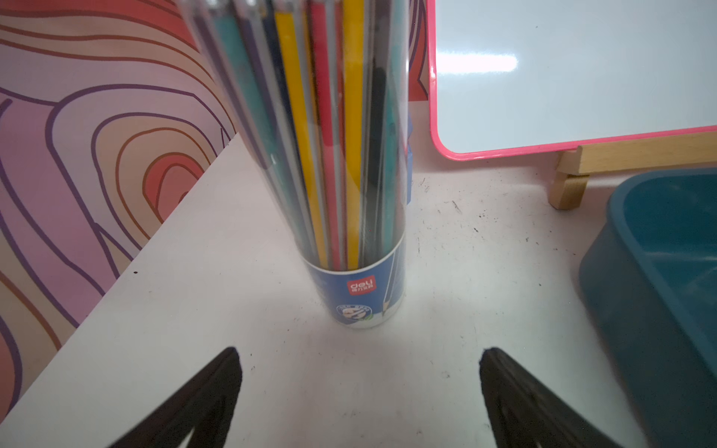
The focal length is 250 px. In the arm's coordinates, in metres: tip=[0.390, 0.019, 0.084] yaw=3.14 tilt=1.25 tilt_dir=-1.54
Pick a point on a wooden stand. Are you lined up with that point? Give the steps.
Wooden stand: at (631, 150)
Spot straight below the gripper: (373, 405)
Gap right in the picture ≈ 0.190 m
Gap up in the picture ≈ 0.122 m
Picture right, in the arm's axes = (cos(yaw), sin(yaw)) = (cos(3.14), sin(3.14)) = (-1.000, 0.002)
Picture up, in the arm's axes = (-sin(yaw), cos(yaw)) = (-0.002, -1.000)
Move = gap right × picture right + gap up × picture up = 0.190 × (-1.000, 0.002) + 0.122 × (-0.002, -1.000) = (-0.190, -0.122) m
Target = tip + move = (0.390, 0.019) + (-0.190, -0.122) = (0.200, -0.103) m
Length of the move = √((-0.190)² + (-0.122)²) = 0.226 m
Lined up (within 0.02 m)? 0.226 ≥ 0.02, so no
